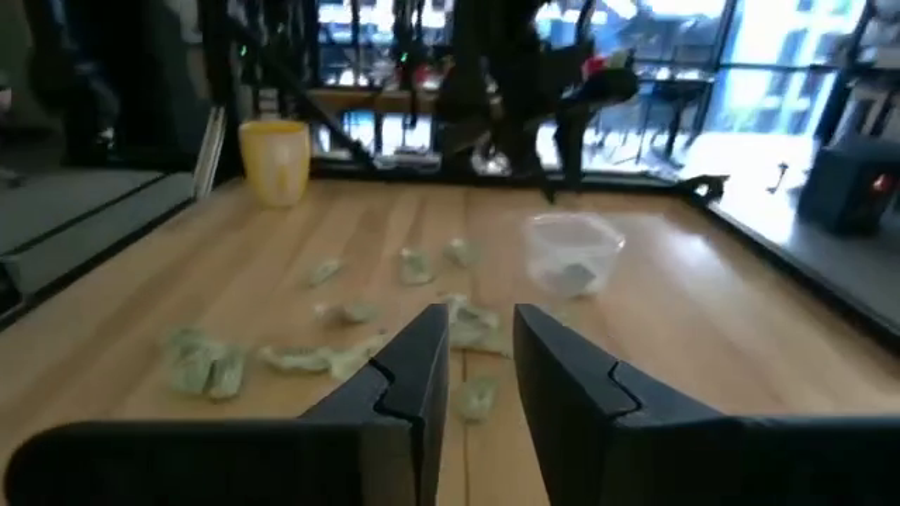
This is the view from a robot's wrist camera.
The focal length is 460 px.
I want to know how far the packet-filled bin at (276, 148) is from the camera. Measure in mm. 574 mm
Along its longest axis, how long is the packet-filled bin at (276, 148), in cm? 11.8 cm
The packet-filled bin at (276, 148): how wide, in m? 0.080 m
